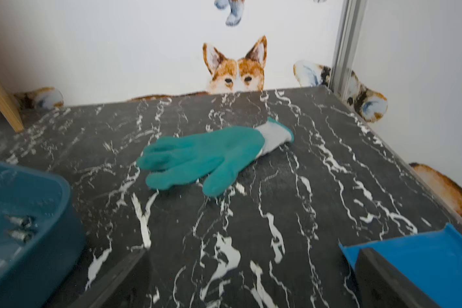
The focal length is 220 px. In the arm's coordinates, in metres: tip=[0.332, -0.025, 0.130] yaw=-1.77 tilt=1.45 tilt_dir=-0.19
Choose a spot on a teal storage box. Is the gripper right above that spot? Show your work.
Teal storage box: at (17, 234)
Where the gripper would land: below the picture
Gap right in the picture ≈ -0.258 m
Gap up in the picture ≈ 0.085 m
Picture right, in the arm's axes = (cos(yaw), sin(yaw)) = (cos(-1.77), sin(-1.77)) = (-0.198, -0.980)
Picture up, in the arm's axes = (-sin(yaw), cos(yaw)) = (0.980, -0.198)
Move = gap right × picture right + gap up × picture up = -0.258 × (-0.198, -0.980) + 0.085 × (0.980, -0.198) = (0.134, 0.236) m
New position = tip + move = (0.332, -0.025) + (0.134, 0.236) = (0.466, 0.211) m
Length of the move = √(0.134² + 0.236²) = 0.271 m
Lined up (within 0.02 m)? 0.271 ≥ 0.02, so no
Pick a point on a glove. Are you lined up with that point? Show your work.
Glove: at (221, 151)
Where the gripper would land: below the picture
Gap right in the picture ≈ -0.053 m
Gap up in the picture ≈ 0.197 m
Picture right, in the arm's axes = (cos(yaw), sin(yaw)) = (cos(-1.77), sin(-1.77)) = (-0.198, -0.980)
Picture up, in the arm's axes = (-sin(yaw), cos(yaw)) = (0.980, -0.198)
Move = gap right × picture right + gap up × picture up = -0.053 × (-0.198, -0.980) + 0.197 × (0.980, -0.198) = (0.204, 0.013) m
New position = tip + move = (0.332, -0.025) + (0.204, 0.013) = (0.536, -0.012) m
Length of the move = √(0.204² + 0.013²) = 0.204 m
Lined up (within 0.02 m)? 0.204 ≥ 0.02, so no
